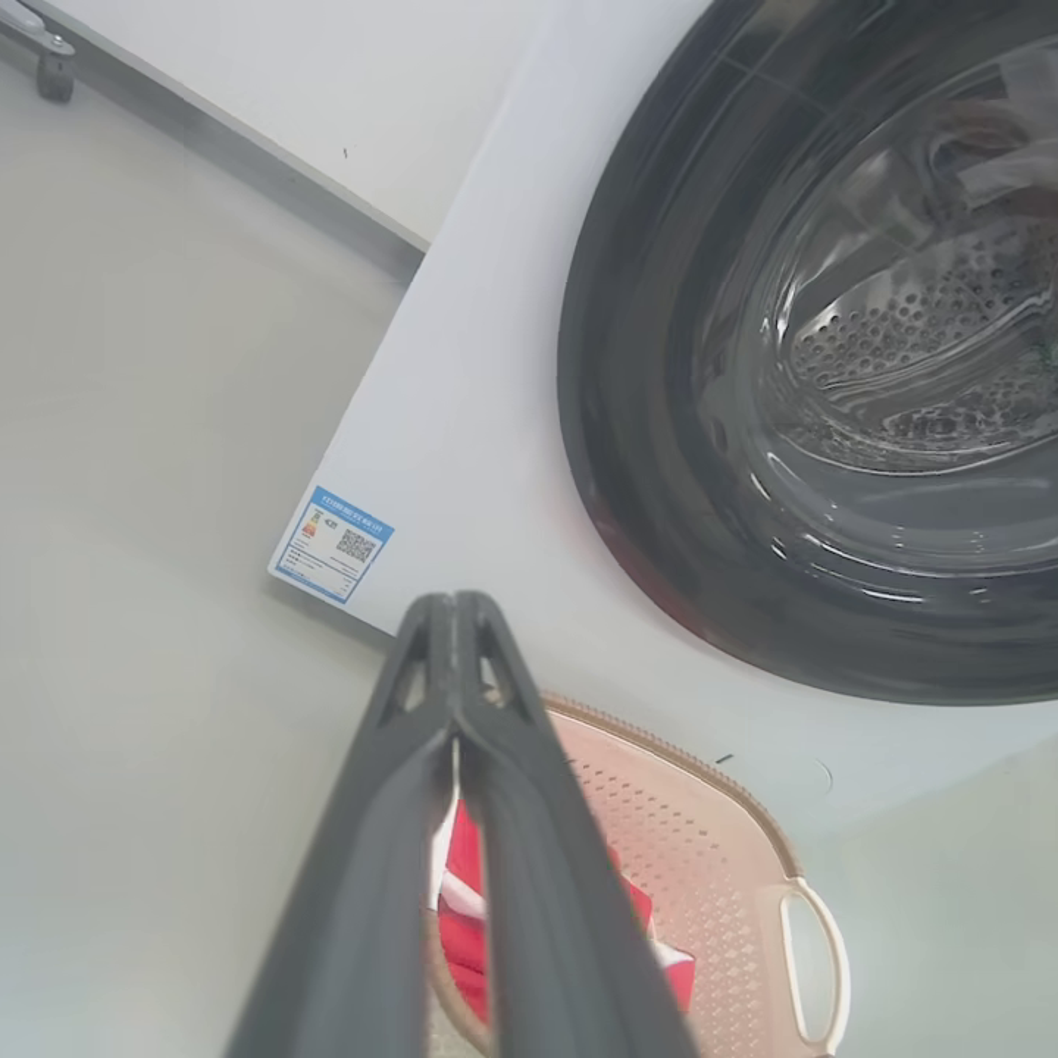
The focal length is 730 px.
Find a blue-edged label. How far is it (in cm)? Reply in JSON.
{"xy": [338, 538], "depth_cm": 59.2}
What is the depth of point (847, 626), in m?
0.479
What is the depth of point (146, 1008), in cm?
42.9
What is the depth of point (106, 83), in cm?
110.6
